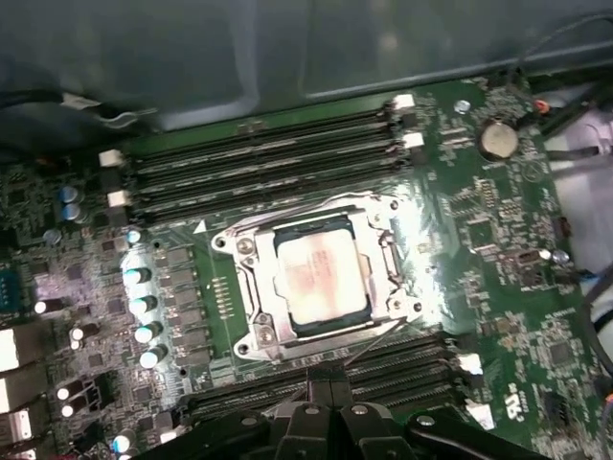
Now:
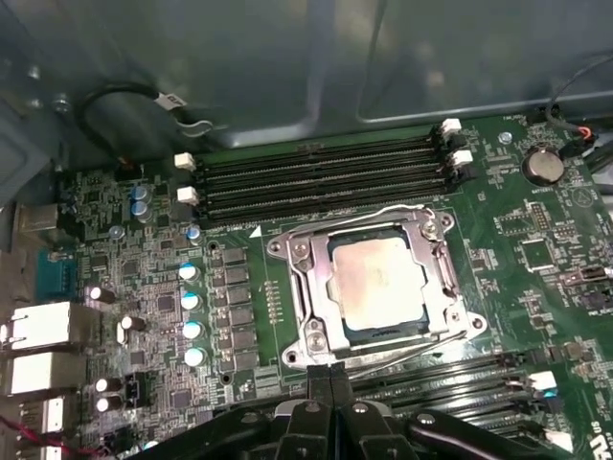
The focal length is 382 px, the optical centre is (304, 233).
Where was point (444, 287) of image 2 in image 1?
[388, 276]
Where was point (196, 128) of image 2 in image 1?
[119, 120]
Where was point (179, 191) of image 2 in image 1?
[110, 195]
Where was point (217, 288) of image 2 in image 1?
[166, 288]
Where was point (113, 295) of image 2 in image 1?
[61, 302]
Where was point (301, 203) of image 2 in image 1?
[244, 195]
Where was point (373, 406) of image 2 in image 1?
on the gripper
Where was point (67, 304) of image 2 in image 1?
[10, 331]
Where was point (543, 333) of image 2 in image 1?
[478, 310]
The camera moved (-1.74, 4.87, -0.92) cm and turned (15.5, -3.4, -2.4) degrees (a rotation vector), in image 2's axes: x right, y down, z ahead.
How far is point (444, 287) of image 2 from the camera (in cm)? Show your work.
Same point in image 1: (388, 276)
Lens distortion: small
With the camera's turn undone = (388, 276) rotated by (-15.5, 3.4, 2.4) degrees = (415, 393)
Shift in y = 393 - 287 = 106 px
Pixels from centre = 393 - 233 = 160 px
Depth = (focal length * move down - pixels from centre * move ahead) / shift = (382 * 4.87 - 160 * (-0.92)) / 106 = (1860.34 - (-147.2)) / 106 = 2007.54 / 106 = 18.9 cm
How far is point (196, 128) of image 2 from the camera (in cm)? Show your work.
Same point in image 1: (119, 120)
Lens distortion: small
With the camera's turn undone = (119, 120) rotated by (-15.5, 3.4, 2.4) degrees = (156, 221)
Shift in y = 221 - 128 = 93 px
Pixels from centre = 221 - 233 = -12 px
Depth = (focal length * move down - pixels from centre * move ahead) / shift = (382 * 4.87 - (-12) * (-0.92)) / 93 = (1860.34 - 11.04) / 93 = 1849.3 / 93 = 19.9 cm
